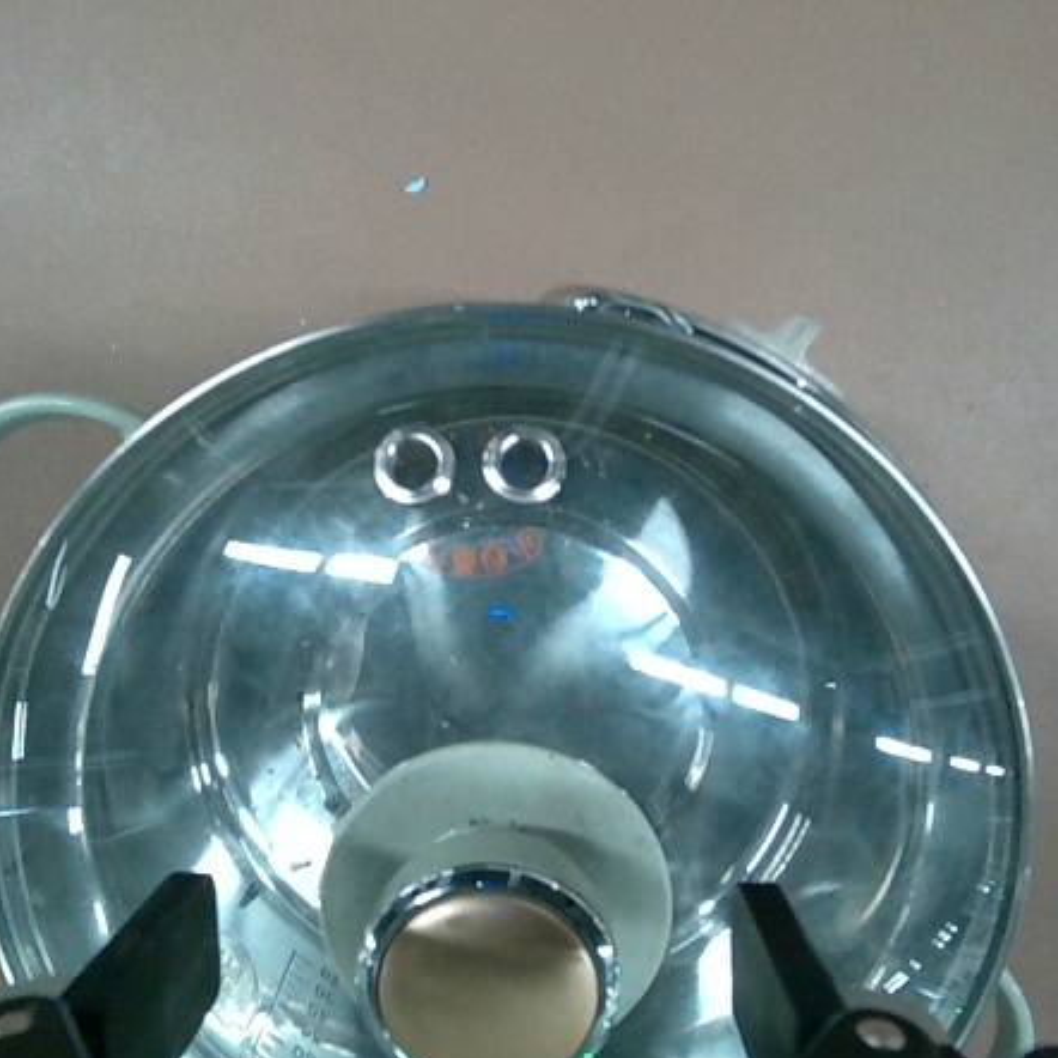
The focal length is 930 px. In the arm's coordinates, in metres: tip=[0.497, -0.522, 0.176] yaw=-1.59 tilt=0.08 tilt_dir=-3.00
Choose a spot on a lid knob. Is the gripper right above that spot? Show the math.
Lid knob: at (491, 968)
Going straight down, the gripper lands at: (475, 935)
Error right in the image: about 0.003 m
Error up in the image: about 0.002 m
Image right, in the arm's axes = (cos(yaw), sin(yaw)) = (cos(-1.59), sin(-1.59)) = (-0.019, -1.000)
Image up, in the arm's axes = (-sin(yaw), cos(yaw)) = (1.000, -0.019)
Move = error right * image right + error up * image up = 0.003 * (-0.019, -1.000) + 0.002 * (1.000, -0.019) = (0.002, -0.003) m
Target = tip + move = (0.497, -0.522) + (0.002, -0.003) = (0.499, -0.525) m
Distance to move = sqrt(0.002^2 + (-0.003)^2) = 0.004 m
Lined up (within 0.02 m)? 0.004 < 0.02, so yes
